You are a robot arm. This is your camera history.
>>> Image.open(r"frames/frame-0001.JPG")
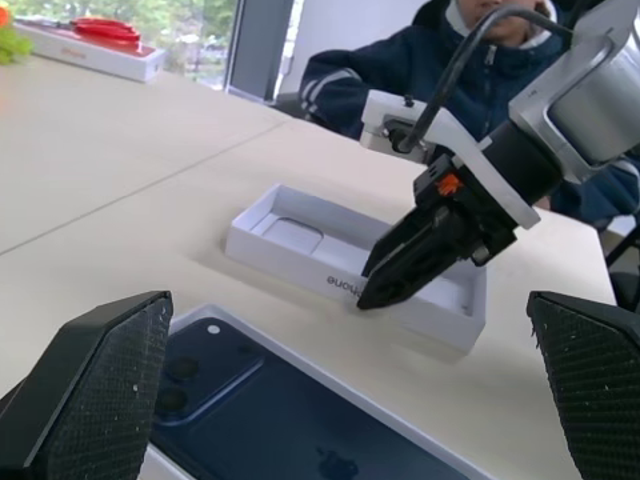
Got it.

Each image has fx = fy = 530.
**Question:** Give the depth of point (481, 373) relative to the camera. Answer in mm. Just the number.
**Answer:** 324

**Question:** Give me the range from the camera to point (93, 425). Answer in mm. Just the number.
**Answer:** 66

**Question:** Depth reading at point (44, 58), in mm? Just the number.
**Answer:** 631

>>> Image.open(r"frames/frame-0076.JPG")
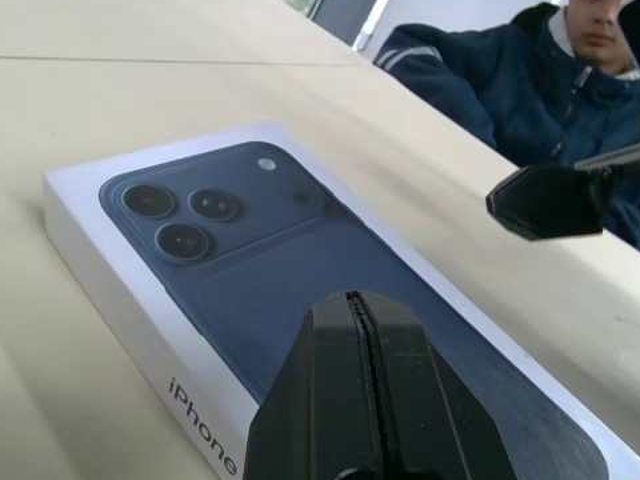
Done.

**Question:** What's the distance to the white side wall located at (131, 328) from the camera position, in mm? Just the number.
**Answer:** 143

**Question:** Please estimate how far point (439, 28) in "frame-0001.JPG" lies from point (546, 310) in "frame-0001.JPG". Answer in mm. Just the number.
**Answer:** 1068

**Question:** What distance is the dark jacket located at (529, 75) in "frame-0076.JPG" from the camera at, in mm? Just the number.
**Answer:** 975

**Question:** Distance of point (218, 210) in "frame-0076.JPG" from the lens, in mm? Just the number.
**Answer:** 169

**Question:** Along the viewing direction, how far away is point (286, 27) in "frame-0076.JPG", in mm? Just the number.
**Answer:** 551

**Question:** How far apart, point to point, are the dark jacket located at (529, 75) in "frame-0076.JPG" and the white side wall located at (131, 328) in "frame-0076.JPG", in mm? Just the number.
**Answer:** 990

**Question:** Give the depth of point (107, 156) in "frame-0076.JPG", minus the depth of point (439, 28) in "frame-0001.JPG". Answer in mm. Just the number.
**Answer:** -839

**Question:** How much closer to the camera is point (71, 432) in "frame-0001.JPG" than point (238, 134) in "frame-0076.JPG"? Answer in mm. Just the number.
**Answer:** 148

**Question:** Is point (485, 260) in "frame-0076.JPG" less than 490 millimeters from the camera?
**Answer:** yes

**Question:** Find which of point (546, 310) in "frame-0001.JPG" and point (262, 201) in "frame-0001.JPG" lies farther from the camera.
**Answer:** point (262, 201) in "frame-0001.JPG"

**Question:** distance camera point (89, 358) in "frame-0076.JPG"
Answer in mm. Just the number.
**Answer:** 142

